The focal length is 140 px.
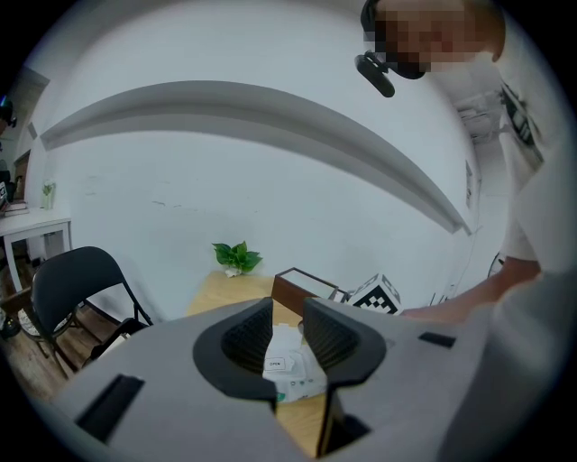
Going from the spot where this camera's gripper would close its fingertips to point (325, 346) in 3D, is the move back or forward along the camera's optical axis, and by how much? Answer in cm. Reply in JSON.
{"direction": "back", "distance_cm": 3.1}

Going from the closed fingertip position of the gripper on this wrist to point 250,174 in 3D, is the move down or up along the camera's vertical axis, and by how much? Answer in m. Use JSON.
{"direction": "up", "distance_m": 0.297}

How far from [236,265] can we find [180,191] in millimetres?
419

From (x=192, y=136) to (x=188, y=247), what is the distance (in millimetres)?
516

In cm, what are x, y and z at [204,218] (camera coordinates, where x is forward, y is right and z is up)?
(54.5, -37.4, 5.1)

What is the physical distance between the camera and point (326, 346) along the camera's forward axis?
3.03 inches

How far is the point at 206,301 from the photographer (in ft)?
1.218

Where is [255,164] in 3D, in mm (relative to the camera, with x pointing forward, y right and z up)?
(554, -145, 288)

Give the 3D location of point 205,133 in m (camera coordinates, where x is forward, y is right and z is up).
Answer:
(0.483, -0.379, 0.437)

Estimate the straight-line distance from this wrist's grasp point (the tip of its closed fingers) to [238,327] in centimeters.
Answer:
5.7

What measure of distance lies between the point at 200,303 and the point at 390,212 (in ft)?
3.521

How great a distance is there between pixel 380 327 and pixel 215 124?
2.582 ft

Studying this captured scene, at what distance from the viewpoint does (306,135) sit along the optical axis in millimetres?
573

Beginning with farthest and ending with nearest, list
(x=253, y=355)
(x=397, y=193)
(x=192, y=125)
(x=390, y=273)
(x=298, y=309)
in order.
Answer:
(x=390, y=273), (x=397, y=193), (x=192, y=125), (x=298, y=309), (x=253, y=355)

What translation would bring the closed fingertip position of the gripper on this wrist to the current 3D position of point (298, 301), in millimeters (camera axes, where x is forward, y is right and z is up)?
(308, 26, -183)

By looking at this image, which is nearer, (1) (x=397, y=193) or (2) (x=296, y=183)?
(2) (x=296, y=183)

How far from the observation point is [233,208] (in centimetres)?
56.6

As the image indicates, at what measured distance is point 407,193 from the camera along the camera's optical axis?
0.772 metres

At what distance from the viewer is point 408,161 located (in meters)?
0.552

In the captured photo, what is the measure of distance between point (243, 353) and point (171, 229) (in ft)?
2.260

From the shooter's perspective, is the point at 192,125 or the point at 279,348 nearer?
the point at 279,348

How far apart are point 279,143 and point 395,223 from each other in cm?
86.2

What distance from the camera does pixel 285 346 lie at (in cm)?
25.8

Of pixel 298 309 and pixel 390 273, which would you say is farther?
pixel 390 273

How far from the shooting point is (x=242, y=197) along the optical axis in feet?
1.858

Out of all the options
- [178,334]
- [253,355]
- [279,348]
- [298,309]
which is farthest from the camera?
[298,309]

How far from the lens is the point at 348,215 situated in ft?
2.244
